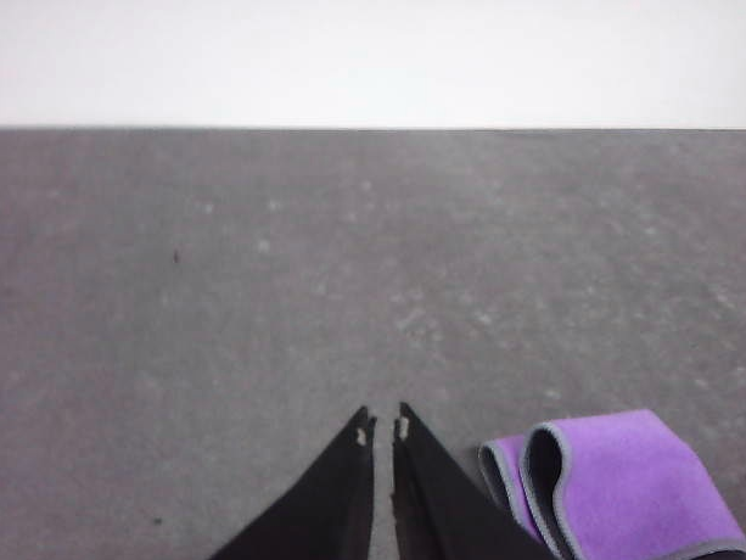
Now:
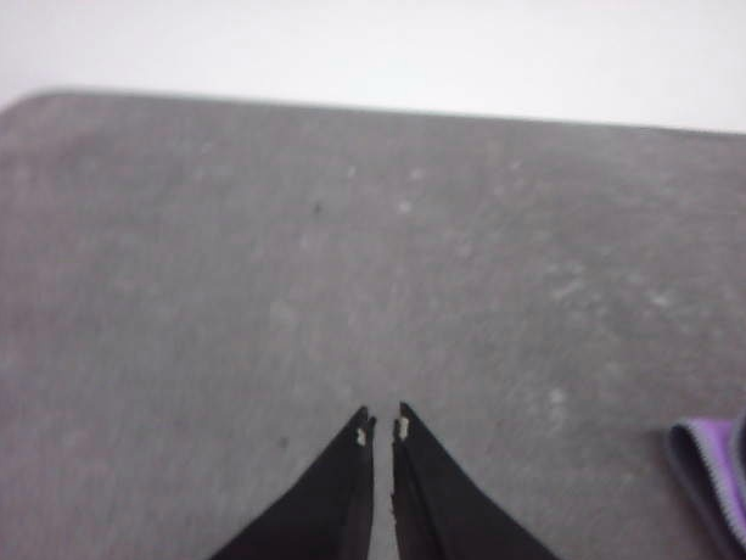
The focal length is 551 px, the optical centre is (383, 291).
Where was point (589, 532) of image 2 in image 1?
hidden
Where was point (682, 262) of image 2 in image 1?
[505, 276]
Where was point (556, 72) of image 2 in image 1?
[400, 85]
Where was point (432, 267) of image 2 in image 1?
[290, 311]
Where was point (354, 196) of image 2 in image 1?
[213, 239]
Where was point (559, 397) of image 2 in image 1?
hidden
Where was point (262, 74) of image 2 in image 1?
[105, 101]
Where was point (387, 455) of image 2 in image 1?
on the gripper
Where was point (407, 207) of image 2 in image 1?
[265, 246]
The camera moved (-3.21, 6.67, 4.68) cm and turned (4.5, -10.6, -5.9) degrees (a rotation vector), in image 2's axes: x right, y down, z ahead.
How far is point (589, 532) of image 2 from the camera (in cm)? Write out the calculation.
Same point in image 1: hidden, so can't triangulate
Depth ≈ 24.7 cm
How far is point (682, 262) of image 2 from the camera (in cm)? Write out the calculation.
Same point in image 1: (505, 276)
Lens distortion: small
Without the rotation = (505, 276) rotated by (-4.5, 10.6, 5.9) degrees = (617, 339)
Disparity in y = 339 - 262 = 77 px
Pixels from centre = 339 - 291 = 48 px
Depth = (focal length * move down - pixels from centre * move ahead) / disparity = (551 * 6.67 - 48 * 4.68) / 77 = (3675.17 - 224.64) / 77 = 3450.53 / 77 = 44.8 cm
